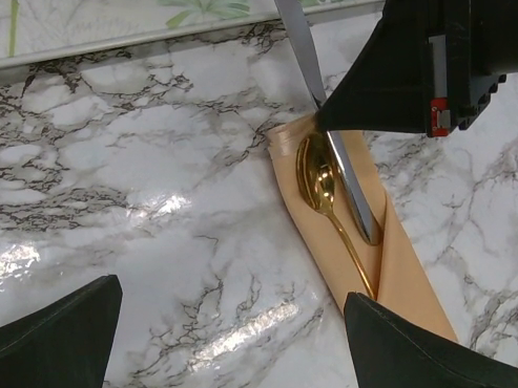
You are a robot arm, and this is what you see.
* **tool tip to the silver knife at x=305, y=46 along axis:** 19.2 centimetres
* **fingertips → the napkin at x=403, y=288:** 20.2 centimetres
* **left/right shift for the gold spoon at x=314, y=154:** right: 5.3 centimetres
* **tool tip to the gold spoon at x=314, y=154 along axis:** 14.9 centimetres
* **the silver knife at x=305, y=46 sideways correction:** right: 4.5 centimetres
